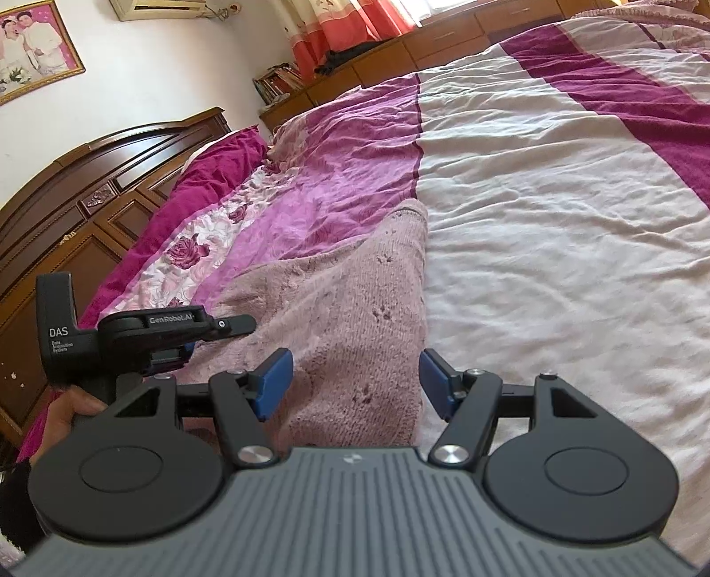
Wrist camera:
**What's the range from the camera to point 140,34? A rough figure will do. Reply in plain English.**
The camera's distance to point 140,34 comes out to 131 cm.

**How far into the scene is point 306,135, counting from the camera? A rough figure will do. Reply in plain English.**
Seen from the camera, point 306,135 lies at a depth of 110 cm.

**depth from camera for point 490,512
A rough figure will do. Reply in plain English.**
The range from the camera to point 490,512 is 4 cm.

**Depth-wise, point 189,39 or point 368,261: which comes first? Reply in plain English.**
Of point 189,39 and point 368,261, the camera is closer to point 368,261.

**distance camera point 338,293
A rough figure will do. Reply in plain English.**
Seen from the camera, point 338,293 lies at a depth of 20 cm.

